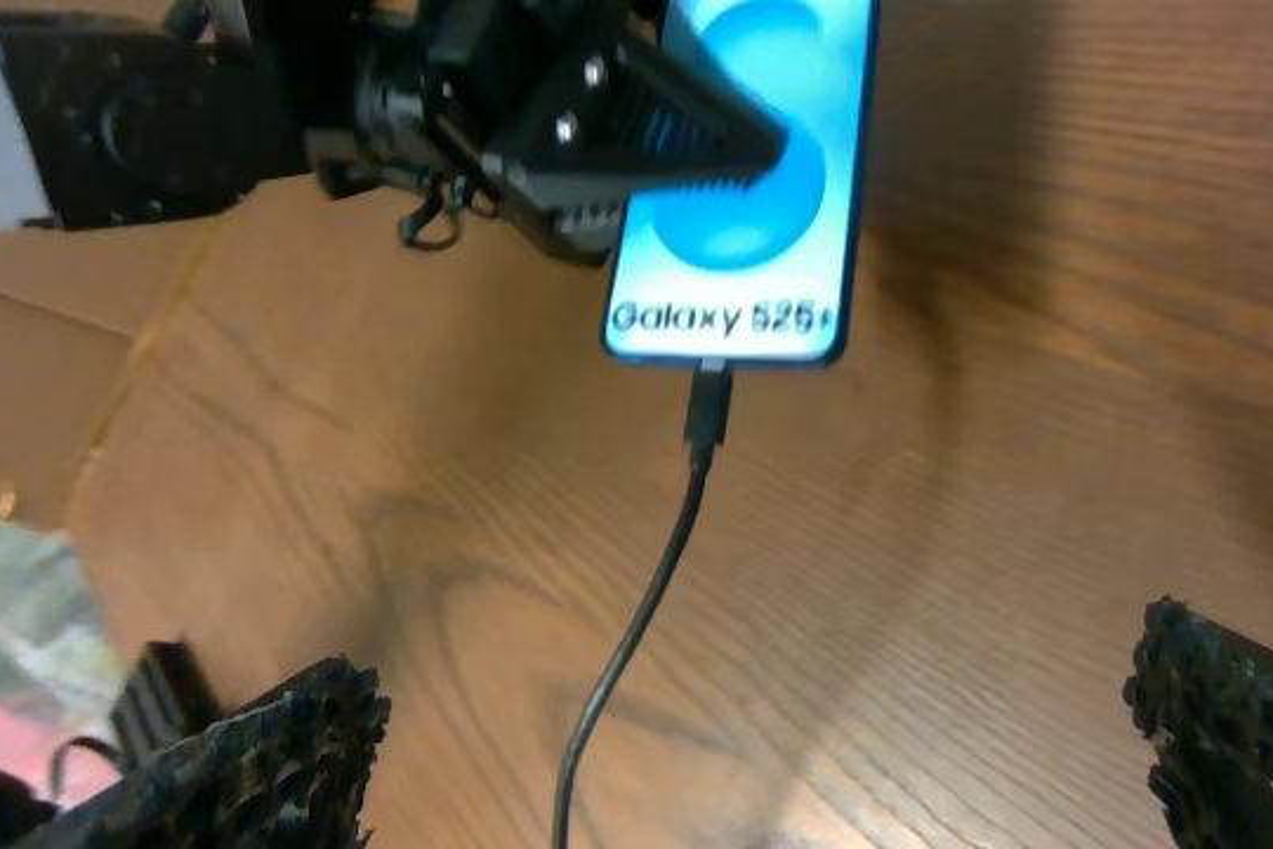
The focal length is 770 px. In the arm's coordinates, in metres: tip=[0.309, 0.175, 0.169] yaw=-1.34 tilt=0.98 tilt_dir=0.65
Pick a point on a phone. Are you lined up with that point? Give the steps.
Phone: at (739, 255)
Where the gripper would land if lowered straight down: (1028, 747)
Error right in the picture ≈ -0.041 m
Error up in the picture ≈ 0.132 m
Picture right, in the arm's axes = (cos(yaw), sin(yaw)) = (cos(-1.34), sin(-1.34)) = (0.229, -0.973)
Picture up, in the arm's axes = (-sin(yaw), cos(yaw)) = (0.973, 0.229)
Move = error right · picture right + error up · picture up = -0.041 · (0.229, -0.973) + 0.132 · (0.973, 0.229) = (0.119, 0.070) m
Goal = tip + move = (0.309, 0.175) + (0.119, 0.070) = (0.428, 0.245) m
Distance to move = √(0.119² + 0.070²) = 0.138 m
Lined up (within 0.02 m)? 0.138 ≥ 0.02, so no
